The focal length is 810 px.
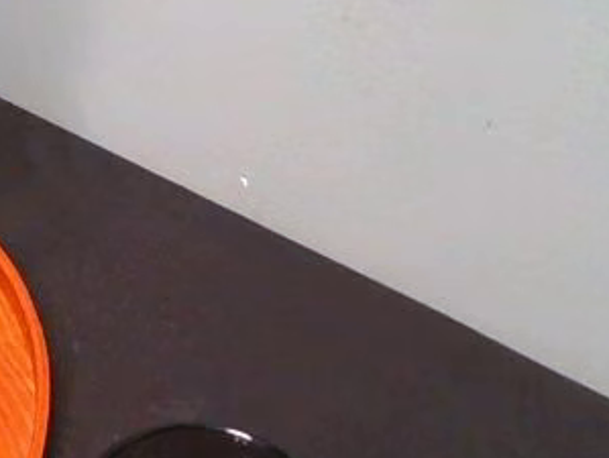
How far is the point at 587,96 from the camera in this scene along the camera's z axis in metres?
0.340

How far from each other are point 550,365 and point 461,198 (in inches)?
3.44

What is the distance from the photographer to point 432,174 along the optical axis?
1.235ft

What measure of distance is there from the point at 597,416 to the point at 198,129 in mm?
233

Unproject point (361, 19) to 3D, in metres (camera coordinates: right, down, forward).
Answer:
(0.023, -0.089, 0.367)

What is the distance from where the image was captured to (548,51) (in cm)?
34.0

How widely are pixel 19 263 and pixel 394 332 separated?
170 millimetres

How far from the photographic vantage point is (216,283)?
0.365 meters

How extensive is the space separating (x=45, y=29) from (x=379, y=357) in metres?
0.261

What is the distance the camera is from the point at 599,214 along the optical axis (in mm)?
352

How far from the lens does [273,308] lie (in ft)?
1.180

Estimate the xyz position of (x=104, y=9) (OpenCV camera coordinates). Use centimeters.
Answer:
(-10.4, -11.4, 42.5)

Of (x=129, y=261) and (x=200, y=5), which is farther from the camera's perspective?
(x=200, y=5)

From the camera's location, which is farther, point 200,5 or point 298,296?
point 200,5

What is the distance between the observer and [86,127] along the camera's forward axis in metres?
0.460

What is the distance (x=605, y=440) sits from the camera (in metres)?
0.338

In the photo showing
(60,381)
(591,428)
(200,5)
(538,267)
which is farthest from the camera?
(200,5)

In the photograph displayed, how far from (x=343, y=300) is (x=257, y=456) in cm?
17.1

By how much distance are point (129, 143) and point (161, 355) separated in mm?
171

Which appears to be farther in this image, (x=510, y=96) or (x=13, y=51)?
(x=13, y=51)

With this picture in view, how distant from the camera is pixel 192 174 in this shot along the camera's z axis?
1.432 feet

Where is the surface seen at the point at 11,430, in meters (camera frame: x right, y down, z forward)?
(-0.100, 0.068, 0.257)

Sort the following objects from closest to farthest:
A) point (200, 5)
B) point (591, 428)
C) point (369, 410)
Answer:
point (369, 410)
point (591, 428)
point (200, 5)
